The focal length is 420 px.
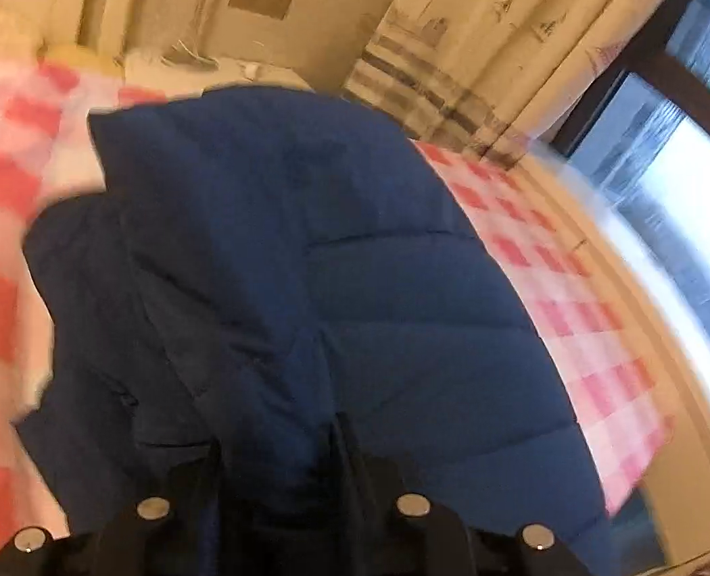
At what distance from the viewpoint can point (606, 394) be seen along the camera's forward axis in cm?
44.1

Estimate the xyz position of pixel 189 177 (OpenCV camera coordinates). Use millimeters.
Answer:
(-48, -34, 115)

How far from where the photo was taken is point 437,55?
0.951 m

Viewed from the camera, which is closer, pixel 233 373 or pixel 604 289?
pixel 233 373

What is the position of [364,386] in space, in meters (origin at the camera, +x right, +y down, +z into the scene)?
(0.004, 0.032, 0.133)

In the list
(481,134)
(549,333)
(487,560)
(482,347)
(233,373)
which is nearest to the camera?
(487,560)

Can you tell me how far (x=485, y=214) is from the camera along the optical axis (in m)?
0.595

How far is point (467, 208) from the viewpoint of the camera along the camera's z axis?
0.572m

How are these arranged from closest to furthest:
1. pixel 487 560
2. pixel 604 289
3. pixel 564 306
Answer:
pixel 487 560
pixel 564 306
pixel 604 289

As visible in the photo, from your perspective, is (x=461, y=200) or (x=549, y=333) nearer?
(x=549, y=333)

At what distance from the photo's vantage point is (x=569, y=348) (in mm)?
458

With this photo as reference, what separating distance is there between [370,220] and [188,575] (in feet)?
0.466

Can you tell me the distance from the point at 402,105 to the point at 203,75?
51.0 centimetres

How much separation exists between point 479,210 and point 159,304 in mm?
554

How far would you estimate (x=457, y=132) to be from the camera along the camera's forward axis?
940mm

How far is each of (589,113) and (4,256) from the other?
1379 millimetres

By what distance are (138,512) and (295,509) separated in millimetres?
46

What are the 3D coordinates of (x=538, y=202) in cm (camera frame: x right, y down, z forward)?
(38.3, -18.1, 79.3)

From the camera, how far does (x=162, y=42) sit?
0.920 meters

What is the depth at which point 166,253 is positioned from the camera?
109 millimetres

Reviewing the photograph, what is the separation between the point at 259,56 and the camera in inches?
43.32

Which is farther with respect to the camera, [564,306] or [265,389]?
[564,306]

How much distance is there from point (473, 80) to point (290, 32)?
0.580 m
